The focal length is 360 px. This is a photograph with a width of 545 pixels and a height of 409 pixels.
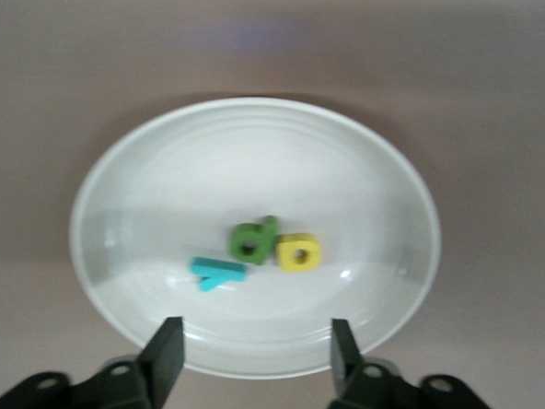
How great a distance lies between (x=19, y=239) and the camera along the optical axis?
0.222m

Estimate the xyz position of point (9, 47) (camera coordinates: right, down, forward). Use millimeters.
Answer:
(-119, -71, 164)

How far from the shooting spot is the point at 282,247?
209mm

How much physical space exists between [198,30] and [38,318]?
9.08 inches

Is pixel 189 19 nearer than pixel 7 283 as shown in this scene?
Yes

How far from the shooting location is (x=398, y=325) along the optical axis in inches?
8.81

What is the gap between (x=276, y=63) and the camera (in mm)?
166

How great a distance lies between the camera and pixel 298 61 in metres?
0.166

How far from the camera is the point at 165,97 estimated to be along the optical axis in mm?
175

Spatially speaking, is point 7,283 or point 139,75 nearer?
point 139,75

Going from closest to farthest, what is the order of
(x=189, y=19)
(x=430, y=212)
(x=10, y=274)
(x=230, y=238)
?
(x=189, y=19) < (x=430, y=212) < (x=230, y=238) < (x=10, y=274)

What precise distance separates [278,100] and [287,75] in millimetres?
23

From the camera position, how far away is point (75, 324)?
26.2cm

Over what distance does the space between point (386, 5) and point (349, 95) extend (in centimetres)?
4.1

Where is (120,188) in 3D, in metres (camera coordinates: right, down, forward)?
(-0.078, -0.008, 0.184)

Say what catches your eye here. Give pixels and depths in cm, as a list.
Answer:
- beige plate (152,194): 19.4 cm

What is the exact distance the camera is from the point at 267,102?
0.155 m

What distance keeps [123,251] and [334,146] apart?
134mm
